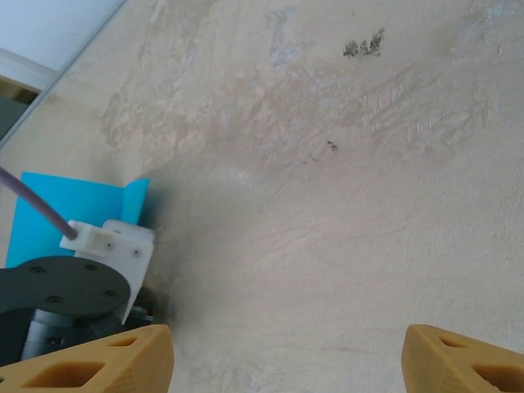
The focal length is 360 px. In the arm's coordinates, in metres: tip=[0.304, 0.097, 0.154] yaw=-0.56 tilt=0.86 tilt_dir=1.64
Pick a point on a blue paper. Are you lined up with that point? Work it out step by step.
Blue paper: at (91, 202)
Spot straight below the gripper: (425, 308)
Offset right in the picture ≈ -0.334 m
Offset up in the picture ≈ 0.099 m
Picture right, in the arm's axes = (cos(yaw), sin(yaw)) = (cos(-0.56), sin(-0.56)) = (0.847, -0.531)
Picture up, in the arm's axes = (-sin(yaw), cos(yaw)) = (0.531, 0.847)
Move = offset right × picture right + offset up × picture up = -0.334 × (0.847, -0.531) + 0.099 × (0.531, 0.847) = (-0.230, 0.261) m
Goal = tip + move = (0.304, 0.097) + (-0.230, 0.261) = (0.074, 0.358) m
Length of the move = √((-0.230)² + 0.261²) = 0.348 m
Lined up (within 0.02 m)? 0.348 ≥ 0.02, so no
